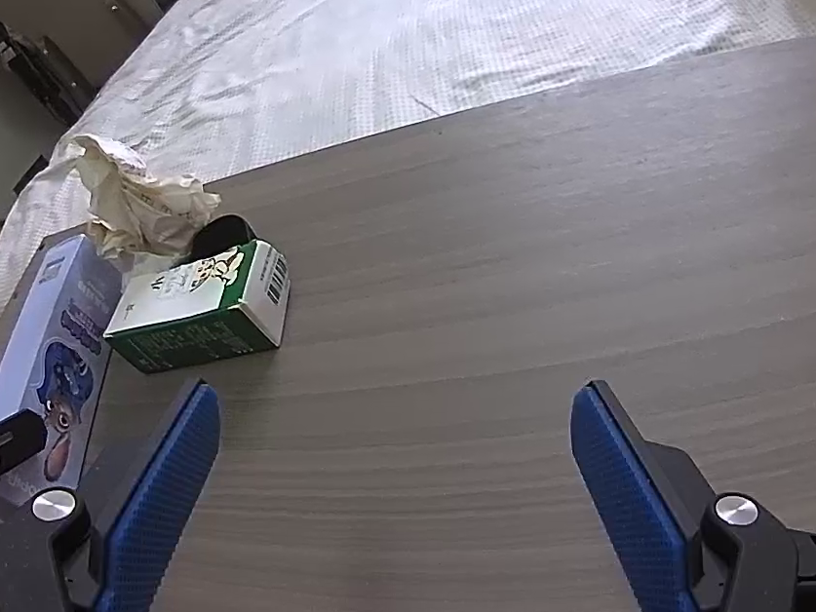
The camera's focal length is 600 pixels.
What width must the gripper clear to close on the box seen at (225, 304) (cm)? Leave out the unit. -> 4.3
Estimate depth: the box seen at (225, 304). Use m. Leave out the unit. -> 0.222
